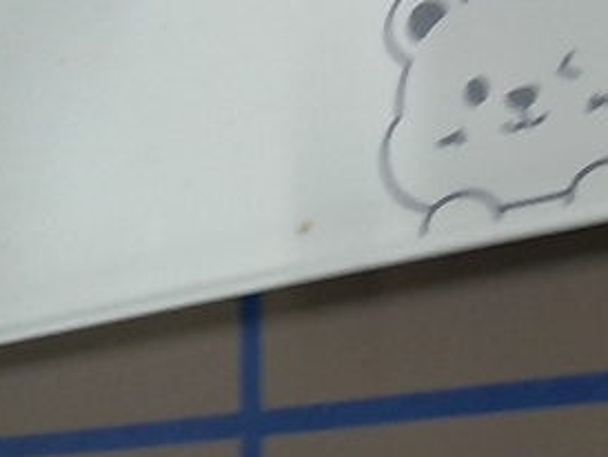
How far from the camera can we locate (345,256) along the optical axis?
0.389 m

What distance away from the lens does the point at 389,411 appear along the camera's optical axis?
0.370 meters

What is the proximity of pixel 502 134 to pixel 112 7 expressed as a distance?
21.0 centimetres

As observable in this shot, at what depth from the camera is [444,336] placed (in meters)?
0.364

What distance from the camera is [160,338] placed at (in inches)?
17.01

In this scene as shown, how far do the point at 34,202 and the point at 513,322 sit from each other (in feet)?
0.787

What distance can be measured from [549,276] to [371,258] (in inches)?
2.61

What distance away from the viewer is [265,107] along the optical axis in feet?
1.403

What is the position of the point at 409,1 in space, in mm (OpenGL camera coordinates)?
(41, 89, -401)

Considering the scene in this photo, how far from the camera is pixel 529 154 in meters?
0.359

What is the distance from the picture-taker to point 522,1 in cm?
37.4

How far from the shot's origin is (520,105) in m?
0.365

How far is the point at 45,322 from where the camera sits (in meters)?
0.461

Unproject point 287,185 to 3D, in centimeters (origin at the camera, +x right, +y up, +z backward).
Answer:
(-0.6, 1.7, -41.3)

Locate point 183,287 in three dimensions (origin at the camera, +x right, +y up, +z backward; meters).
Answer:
(-0.049, -0.024, -0.428)
